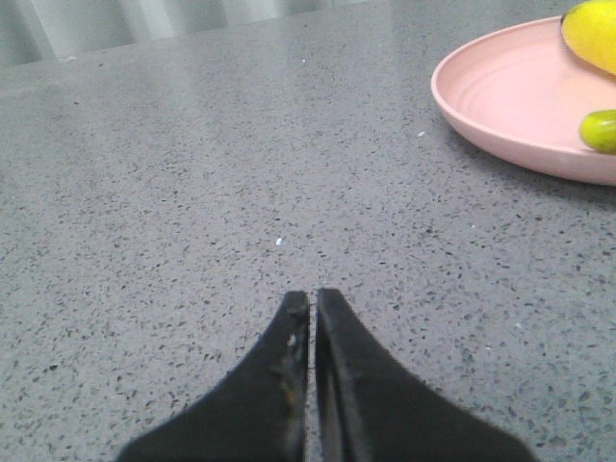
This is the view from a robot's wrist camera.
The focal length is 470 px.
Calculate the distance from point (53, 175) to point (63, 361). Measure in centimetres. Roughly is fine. 19
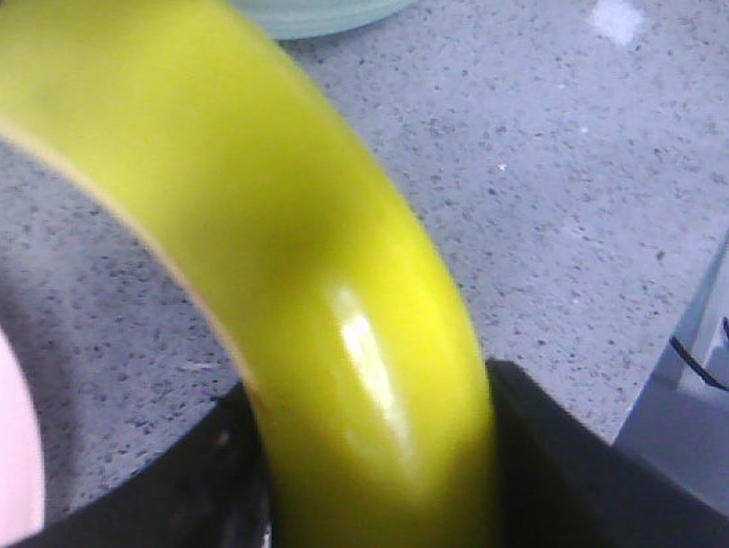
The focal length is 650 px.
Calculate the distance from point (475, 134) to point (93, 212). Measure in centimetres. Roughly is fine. 14
